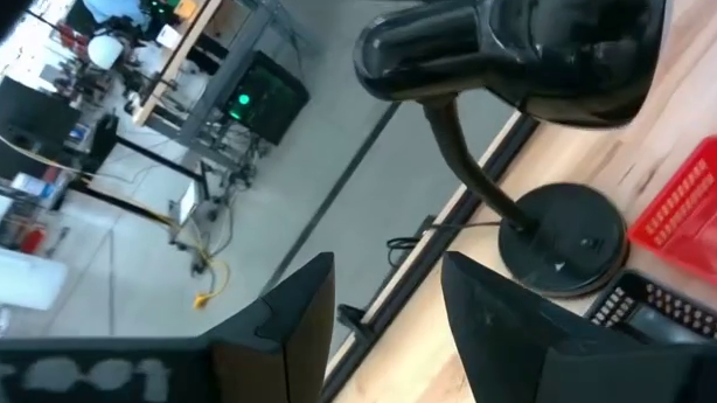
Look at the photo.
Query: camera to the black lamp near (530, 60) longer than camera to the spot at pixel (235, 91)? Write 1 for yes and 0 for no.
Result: 0
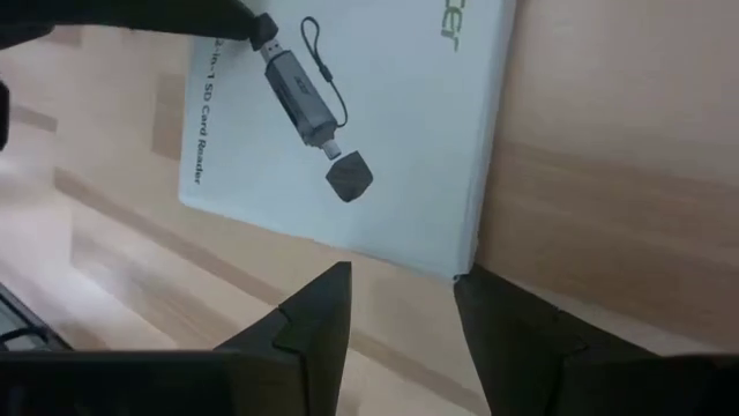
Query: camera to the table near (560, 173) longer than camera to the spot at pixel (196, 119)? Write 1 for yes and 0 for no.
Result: 0
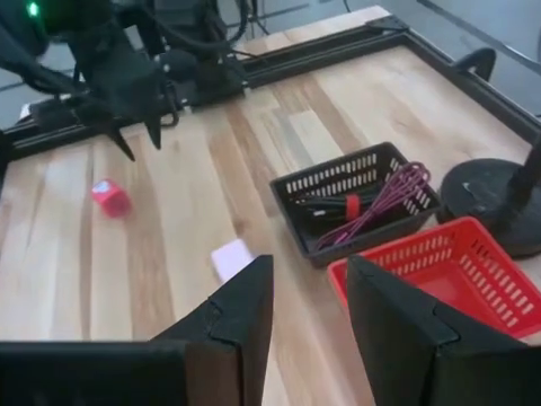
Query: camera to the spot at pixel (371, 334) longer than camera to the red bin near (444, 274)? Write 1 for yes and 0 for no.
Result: 0
